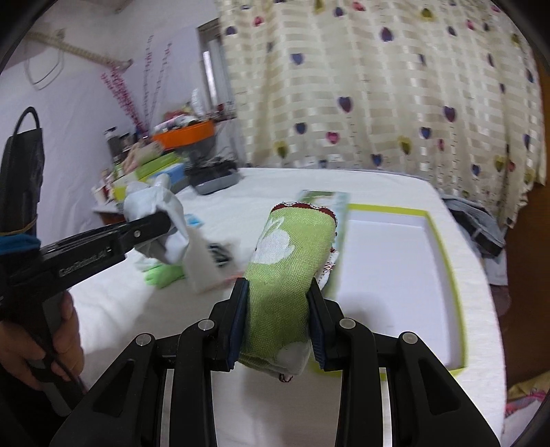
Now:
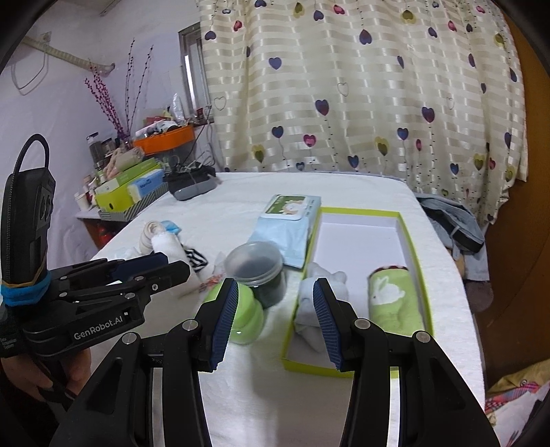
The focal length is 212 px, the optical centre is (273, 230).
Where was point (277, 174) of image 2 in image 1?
[302, 170]
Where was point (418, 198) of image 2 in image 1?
[443, 199]
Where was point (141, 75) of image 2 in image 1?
[159, 70]
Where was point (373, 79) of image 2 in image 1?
[396, 77]
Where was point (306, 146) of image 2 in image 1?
[329, 144]
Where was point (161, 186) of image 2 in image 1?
[181, 180]
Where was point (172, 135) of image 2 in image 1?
[192, 130]
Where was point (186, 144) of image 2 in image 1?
[207, 139]
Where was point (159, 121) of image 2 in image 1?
[179, 116]
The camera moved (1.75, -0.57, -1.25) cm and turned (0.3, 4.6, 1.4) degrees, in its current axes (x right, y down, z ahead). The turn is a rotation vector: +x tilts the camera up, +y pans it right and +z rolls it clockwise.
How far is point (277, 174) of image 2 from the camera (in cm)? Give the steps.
In image 1: (302, 170)
Lens distortion: small
Without the rotation = (302, 170) rotated by (-0.3, -4.6, -1.4) degrees = (283, 171)
Parallax in x = 283 − 277 = 6 px, too small to triangulate
Depth by eye ≈ 64.2 cm
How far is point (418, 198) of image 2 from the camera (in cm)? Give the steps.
In image 1: (443, 199)
Lens distortion: too large to triangulate
Depth by eye ≈ 62.0 cm
